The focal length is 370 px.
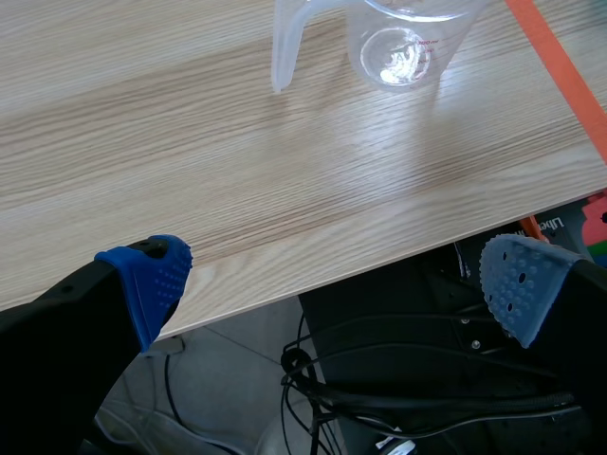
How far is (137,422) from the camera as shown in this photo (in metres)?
0.897

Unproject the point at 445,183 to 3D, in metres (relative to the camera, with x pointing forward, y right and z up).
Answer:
(0.258, 0.096, 0.036)

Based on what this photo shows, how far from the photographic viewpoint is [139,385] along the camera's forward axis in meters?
0.920

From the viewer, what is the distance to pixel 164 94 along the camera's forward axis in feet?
0.944

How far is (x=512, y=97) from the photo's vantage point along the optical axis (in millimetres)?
273

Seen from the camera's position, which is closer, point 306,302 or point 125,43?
point 125,43

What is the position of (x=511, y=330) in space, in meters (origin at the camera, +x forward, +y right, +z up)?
(0.097, 0.054, -0.025)

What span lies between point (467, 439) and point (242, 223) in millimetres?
354

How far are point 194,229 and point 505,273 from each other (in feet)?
0.675

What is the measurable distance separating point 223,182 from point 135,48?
14.4 centimetres

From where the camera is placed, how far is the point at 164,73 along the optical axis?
11.54 inches

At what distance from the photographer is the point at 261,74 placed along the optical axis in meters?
0.288

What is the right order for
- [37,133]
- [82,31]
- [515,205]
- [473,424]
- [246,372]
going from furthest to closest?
[246,372] > [473,424] > [82,31] > [37,133] > [515,205]

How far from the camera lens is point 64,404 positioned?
0.069m

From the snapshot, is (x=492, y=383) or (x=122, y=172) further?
(x=492, y=383)

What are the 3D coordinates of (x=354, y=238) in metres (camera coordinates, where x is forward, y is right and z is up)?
(0.251, 0.032, -0.002)

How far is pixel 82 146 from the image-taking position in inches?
10.97

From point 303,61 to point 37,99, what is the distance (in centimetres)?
21.2

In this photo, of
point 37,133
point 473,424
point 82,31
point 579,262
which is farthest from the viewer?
point 473,424

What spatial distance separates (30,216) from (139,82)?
0.129 m

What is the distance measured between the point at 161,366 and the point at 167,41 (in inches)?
32.84

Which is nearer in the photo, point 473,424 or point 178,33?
point 178,33

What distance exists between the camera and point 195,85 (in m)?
0.288
